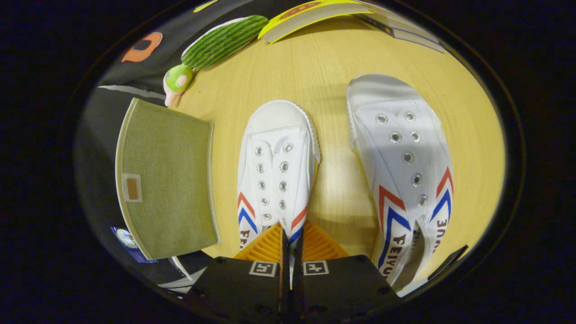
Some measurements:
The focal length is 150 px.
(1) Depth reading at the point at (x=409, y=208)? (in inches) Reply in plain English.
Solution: Around 2.7 inches.
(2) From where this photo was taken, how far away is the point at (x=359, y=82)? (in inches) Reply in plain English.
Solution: 4.0 inches or so.
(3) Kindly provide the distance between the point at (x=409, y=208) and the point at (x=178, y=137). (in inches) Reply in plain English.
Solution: Straight line: 11.1 inches.
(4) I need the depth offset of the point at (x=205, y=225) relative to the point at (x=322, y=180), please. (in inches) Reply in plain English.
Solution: The point at (x=205, y=225) sits 1.9 inches further back.
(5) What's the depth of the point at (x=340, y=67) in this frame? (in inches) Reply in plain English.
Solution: About 6.0 inches from the camera.
